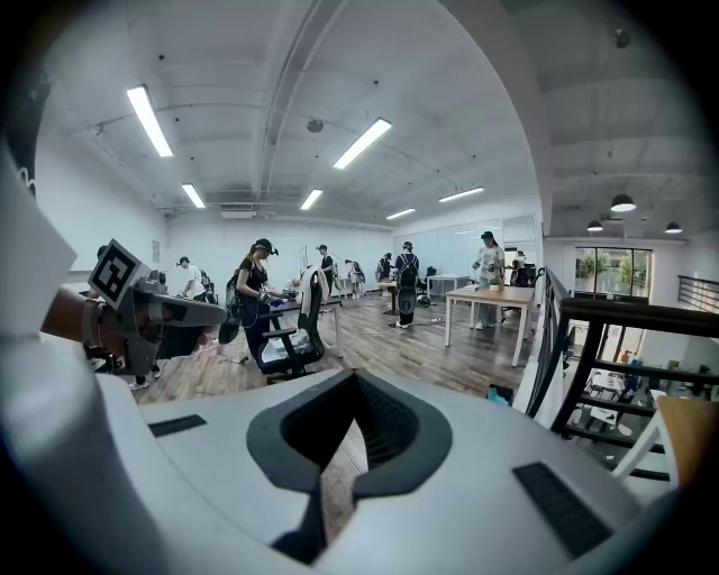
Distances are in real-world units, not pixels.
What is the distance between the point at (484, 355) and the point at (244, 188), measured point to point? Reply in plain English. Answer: The segment joining the point at (484, 355) and the point at (244, 188) has a length of 6.16 m.
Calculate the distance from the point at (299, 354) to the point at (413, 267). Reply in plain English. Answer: The point at (299, 354) and the point at (413, 267) sit about 2.44 m from each other.
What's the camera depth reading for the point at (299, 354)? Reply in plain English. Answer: The point at (299, 354) is at a depth of 1.30 m.
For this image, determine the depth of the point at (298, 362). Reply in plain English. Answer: The camera sees the point at (298, 362) at a depth of 1.22 m.
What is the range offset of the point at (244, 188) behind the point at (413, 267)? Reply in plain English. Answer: In this image, the point at (244, 188) is behind the point at (413, 267) by roughly 0.66 m.
